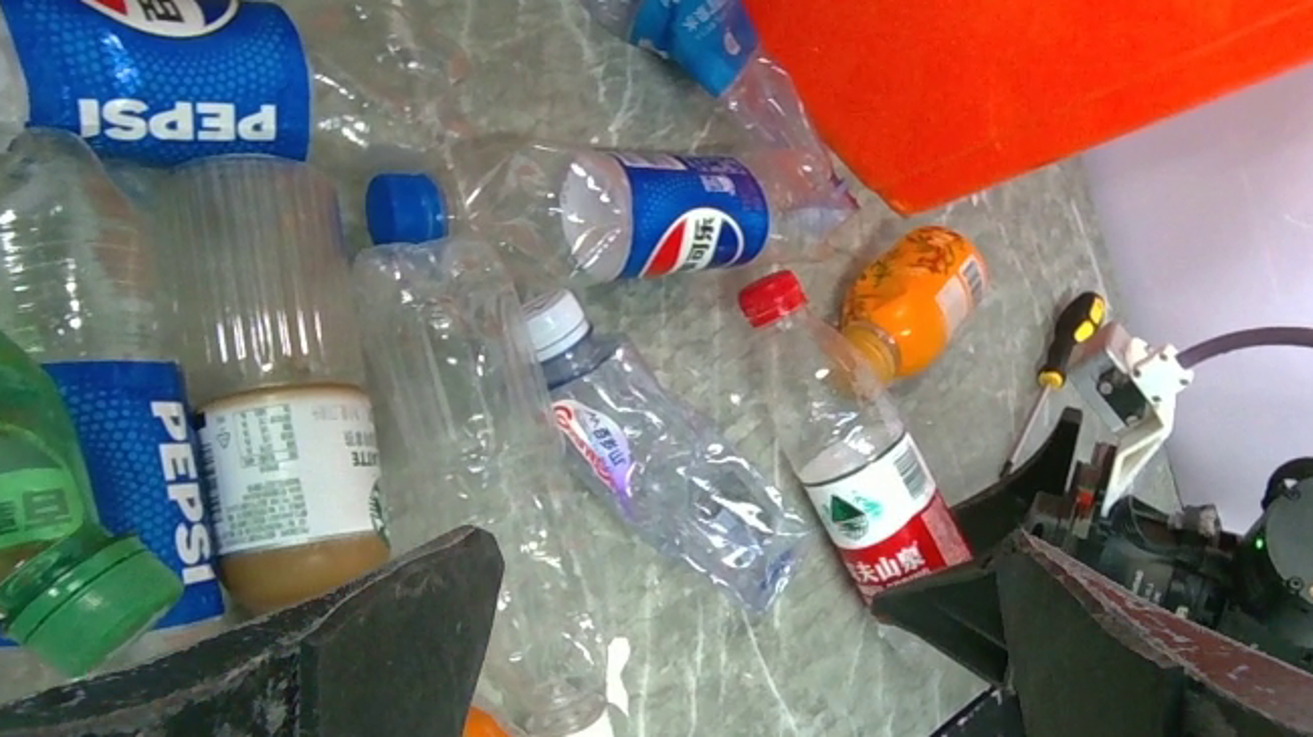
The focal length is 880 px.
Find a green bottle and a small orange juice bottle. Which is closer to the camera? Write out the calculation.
Green bottle: pixel (23, 552), depth ≈ 19.2 cm
Small orange juice bottle: pixel (916, 293), depth ≈ 49.3 cm
Comparison: 19.2 < 49.3
Closer to the camera: green bottle
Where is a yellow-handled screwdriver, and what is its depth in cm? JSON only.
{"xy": [1069, 318], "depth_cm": 68.6}
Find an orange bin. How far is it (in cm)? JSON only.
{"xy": [974, 61], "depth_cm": 46.2}
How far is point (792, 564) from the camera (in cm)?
46.3
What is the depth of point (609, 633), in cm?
38.7
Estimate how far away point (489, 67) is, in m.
0.396
